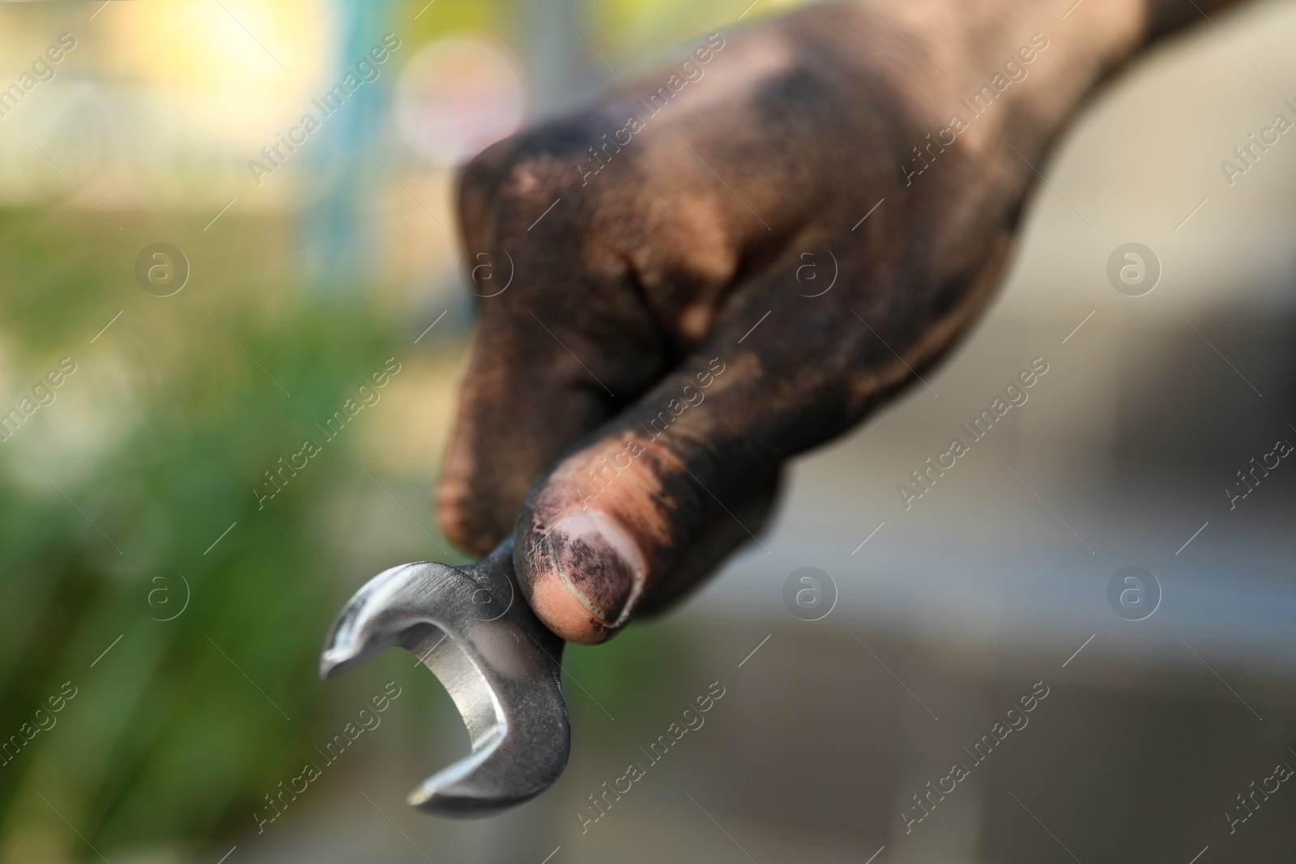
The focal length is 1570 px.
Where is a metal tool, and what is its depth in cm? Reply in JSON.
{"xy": [471, 673], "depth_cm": 24.1}
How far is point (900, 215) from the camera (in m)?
0.308
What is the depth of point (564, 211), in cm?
29.5
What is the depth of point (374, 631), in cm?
23.4
